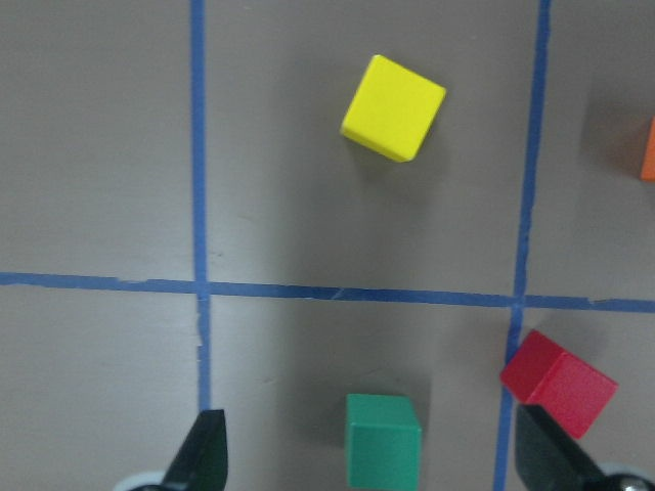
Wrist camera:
Lining up the fingers on the green cube at (383, 429) means moving them 2.6 cm right and 9.4 cm down.
The along-axis distance from the fingertips to the green cube at (383, 429) works out to 17.5 cm.
